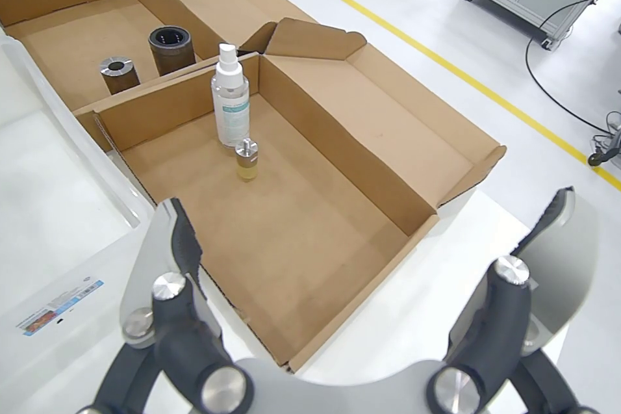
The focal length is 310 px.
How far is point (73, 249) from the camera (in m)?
0.304
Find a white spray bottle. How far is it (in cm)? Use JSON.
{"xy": [230, 95], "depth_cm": 34.2}
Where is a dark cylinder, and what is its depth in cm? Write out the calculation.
Pixel: (171, 48)
Edge pixels: (152, 54), (192, 41)
Apparent size = √((192 − 152)² + (54 − 41)²) = 42 px
Physical size ≈ 5.2 cm
Distance = focal length × physical size / apparent size = 310 × 5.2 / 42 = 38.4 cm
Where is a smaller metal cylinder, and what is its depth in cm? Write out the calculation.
Pixel: (119, 75)
Edge pixels: (103, 79), (134, 67)
Apparent size = √((134 − 103)² + (79 − 67)²) = 33 px
Physical size ≈ 3.8 cm
Distance = focal length × physical size / apparent size = 310 × 3.8 / 33 = 35.7 cm
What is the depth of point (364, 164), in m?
0.397
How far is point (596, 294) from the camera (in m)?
1.222
